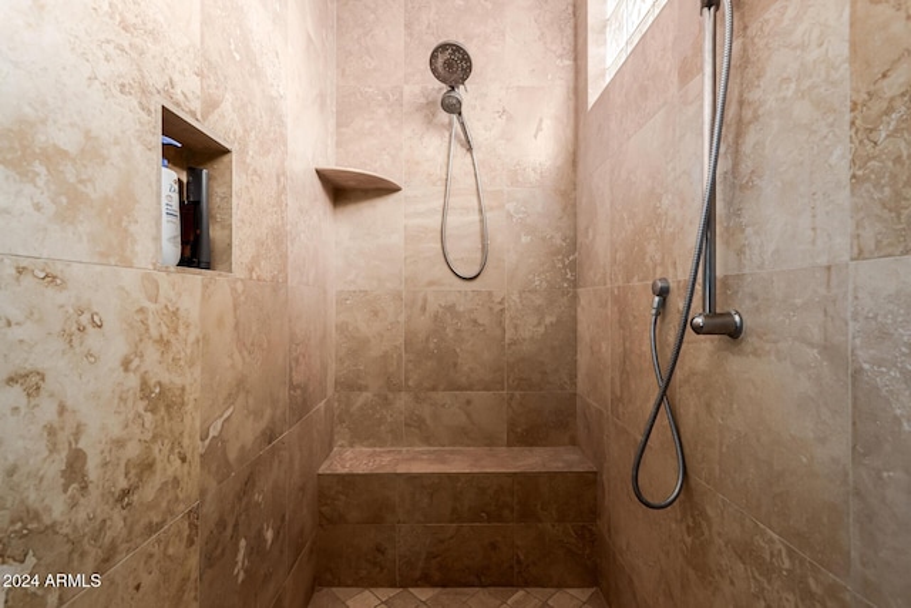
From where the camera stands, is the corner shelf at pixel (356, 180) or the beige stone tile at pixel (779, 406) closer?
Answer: The beige stone tile.
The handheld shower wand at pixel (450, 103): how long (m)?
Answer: 0.88m.
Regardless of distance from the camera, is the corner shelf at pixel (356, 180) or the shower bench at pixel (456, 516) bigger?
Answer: The shower bench.
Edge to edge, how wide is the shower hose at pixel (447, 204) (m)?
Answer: 0.16m.
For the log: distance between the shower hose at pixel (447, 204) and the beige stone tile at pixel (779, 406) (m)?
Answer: 1.31m.
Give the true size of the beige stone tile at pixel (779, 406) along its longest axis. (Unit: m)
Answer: 0.51m.
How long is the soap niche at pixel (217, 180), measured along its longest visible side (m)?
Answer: 0.39m.
